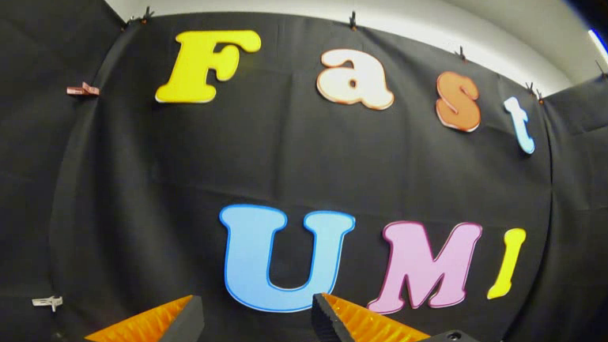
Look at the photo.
Is the camera more than 100 cm away from the spot at <321, 43>?
A) No
B) Yes
A
Distance of the spot at <430, 119> from the lens?
A) 6.9 cm
B) 32.1 cm
C) 69.1 cm
D) 14.9 cm
C
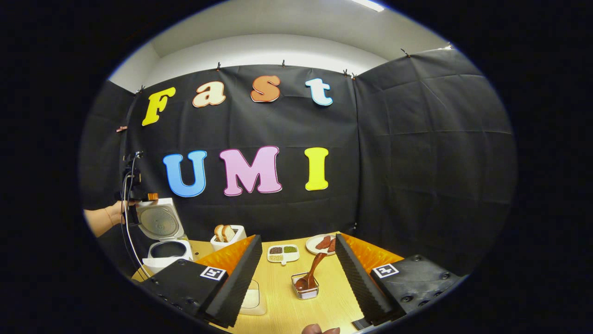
Is the camera more than 200 cm away from the spot at <279, 173>?
A) Yes
B) No
B
Distance of the spot at <332, 113> from the lens?
A) 94.9 cm
B) 160.8 cm
A
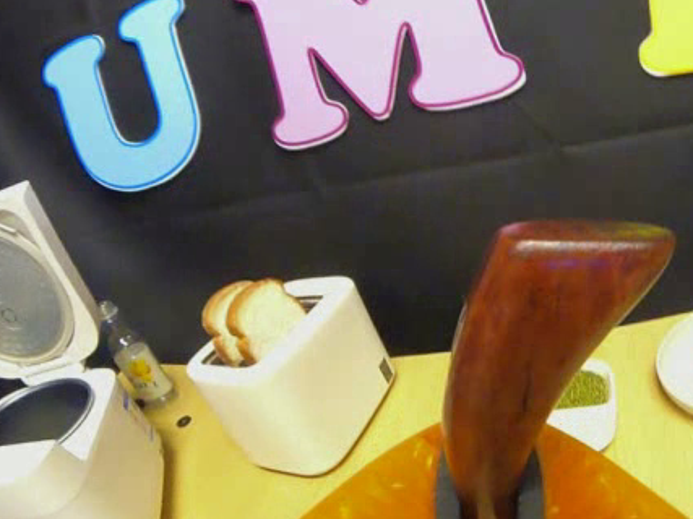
Is the camera more than 100 cm away from the spot at <215, 274>?
A) No
B) Yes
A
Distance of the spot at <343, 300> from the lens?
A) 85.8 cm
B) 55.7 cm
B
